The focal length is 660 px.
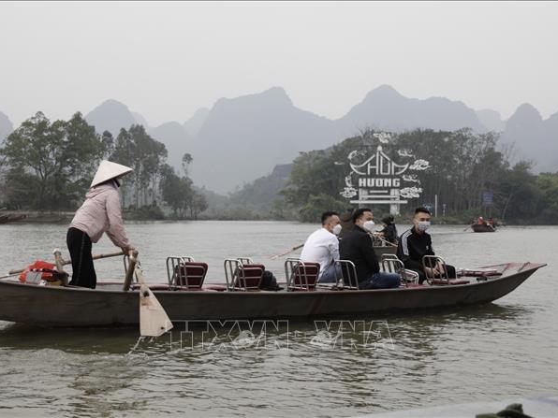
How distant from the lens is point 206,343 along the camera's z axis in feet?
28.7

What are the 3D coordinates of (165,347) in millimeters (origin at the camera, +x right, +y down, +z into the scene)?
(-1455, 1773, 8487)

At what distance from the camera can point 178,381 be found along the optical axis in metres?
6.85

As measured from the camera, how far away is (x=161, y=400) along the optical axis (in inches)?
245

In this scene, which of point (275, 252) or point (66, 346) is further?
point (275, 252)

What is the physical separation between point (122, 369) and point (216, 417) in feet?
6.28

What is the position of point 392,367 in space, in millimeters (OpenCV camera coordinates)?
(1308, 1819, 7618)

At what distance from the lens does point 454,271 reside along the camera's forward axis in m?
12.1

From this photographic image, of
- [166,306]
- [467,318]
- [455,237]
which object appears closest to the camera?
[166,306]

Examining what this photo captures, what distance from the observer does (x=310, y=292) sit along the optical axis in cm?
976

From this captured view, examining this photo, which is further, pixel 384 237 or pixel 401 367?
pixel 384 237

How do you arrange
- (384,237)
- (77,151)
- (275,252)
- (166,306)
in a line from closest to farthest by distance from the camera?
(166,306) < (384,237) < (275,252) < (77,151)

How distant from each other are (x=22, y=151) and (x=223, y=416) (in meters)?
74.6

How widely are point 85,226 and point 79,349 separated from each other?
158 cm

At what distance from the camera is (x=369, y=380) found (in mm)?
7014

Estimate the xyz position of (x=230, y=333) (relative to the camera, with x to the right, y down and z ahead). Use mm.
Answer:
(-682, 1763, 9384)

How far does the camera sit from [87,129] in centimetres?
7936

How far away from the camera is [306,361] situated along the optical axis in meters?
7.84

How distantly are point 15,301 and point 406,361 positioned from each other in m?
4.86

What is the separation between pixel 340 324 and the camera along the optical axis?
10.1 meters

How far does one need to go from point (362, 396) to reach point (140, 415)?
211cm

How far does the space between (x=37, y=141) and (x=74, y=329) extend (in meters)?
71.5

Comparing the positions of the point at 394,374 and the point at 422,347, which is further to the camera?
the point at 422,347
